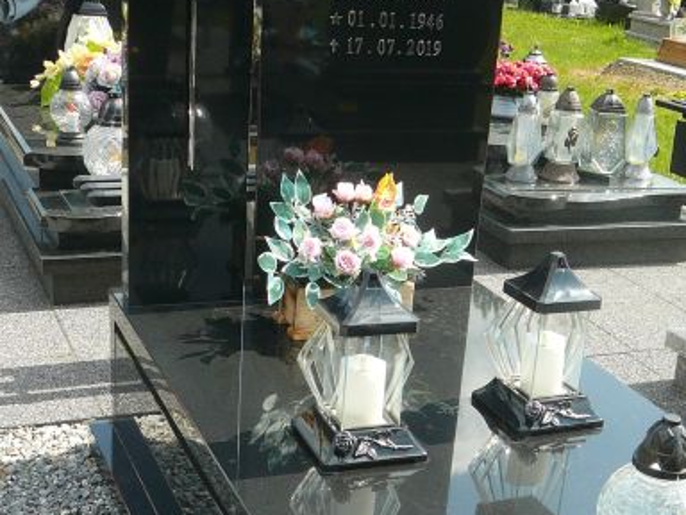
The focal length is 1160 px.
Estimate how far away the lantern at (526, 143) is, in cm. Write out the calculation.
Opposite edges: (526, 92), (522, 184)
Actual span ~ 35.1 cm
Apparent span = sqrt((526 - 522)**2 + (184 - 92)**2) = 92 px
Depth = focal length * actual span / apparent span = 1160 * 35.1 / 92 = 442.6 cm
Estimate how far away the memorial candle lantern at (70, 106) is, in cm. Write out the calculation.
Opposite edges: (71, 68), (71, 143)
Actual span ~ 24.5 cm
Apparent span = 143 - 68 = 75 px
Depth = focal length * actual span / apparent span = 1160 * 24.5 / 75 = 378.9 cm
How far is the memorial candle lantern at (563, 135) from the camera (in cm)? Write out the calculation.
Opposite edges: (567, 87), (559, 184)
Actual span ~ 37.2 cm
Apparent span = sqrt((567 - 559)**2 + (184 - 87)**2) = 97 px
Depth = focal length * actual span / apparent span = 1160 * 37.2 / 97 = 444.9 cm
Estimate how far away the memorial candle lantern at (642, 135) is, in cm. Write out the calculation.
Opposite edges: (644, 95), (639, 187)
Actual span ~ 36.3 cm
Apparent span = sqrt((644 - 639)**2 + (187 - 95)**2) = 92 px
Depth = focal length * actual span / apparent span = 1160 * 36.3 / 92 = 457.7 cm
